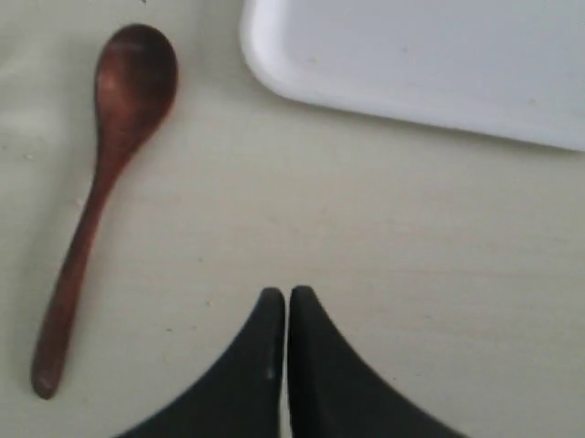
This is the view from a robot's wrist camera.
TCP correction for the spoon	left 7.2cm, then up 5.6cm
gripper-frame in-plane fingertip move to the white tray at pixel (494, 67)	right 9.8cm, then up 5.5cm
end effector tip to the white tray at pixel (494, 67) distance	16.4cm
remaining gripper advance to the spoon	12.9cm
